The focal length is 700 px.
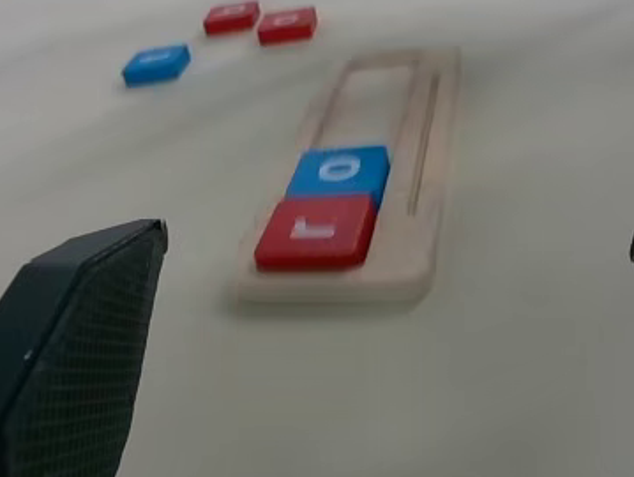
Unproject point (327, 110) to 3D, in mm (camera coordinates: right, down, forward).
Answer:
(5, -54, 287)

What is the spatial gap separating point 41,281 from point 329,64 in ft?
0.941

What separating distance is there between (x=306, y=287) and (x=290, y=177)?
0.060 meters

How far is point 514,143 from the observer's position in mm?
249

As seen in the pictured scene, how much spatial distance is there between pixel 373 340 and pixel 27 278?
4.89 inches

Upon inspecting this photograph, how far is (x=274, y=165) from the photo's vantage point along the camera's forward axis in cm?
27.3

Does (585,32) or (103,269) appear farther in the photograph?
(585,32)

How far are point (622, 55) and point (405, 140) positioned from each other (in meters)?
0.114

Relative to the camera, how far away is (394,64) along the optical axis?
31.4cm

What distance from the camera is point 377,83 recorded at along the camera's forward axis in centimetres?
29.9

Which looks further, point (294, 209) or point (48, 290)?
point (294, 209)

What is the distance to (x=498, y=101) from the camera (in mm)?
276

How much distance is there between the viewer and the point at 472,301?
0.627 ft

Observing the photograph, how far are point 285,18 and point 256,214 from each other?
0.623 ft

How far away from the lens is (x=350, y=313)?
19.8 cm

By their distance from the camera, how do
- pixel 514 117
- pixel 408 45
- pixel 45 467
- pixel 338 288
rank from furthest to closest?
1. pixel 408 45
2. pixel 514 117
3. pixel 338 288
4. pixel 45 467

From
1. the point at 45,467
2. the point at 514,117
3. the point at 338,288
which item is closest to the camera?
the point at 45,467

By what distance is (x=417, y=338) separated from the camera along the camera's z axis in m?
0.185

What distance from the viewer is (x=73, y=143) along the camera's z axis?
1.075ft

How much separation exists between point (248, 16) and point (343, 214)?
0.233 metres

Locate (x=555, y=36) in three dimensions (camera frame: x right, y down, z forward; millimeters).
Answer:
(113, -96, 317)

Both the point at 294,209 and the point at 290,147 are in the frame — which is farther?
the point at 290,147

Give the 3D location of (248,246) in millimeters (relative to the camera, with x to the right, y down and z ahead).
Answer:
(-21, 2, 218)
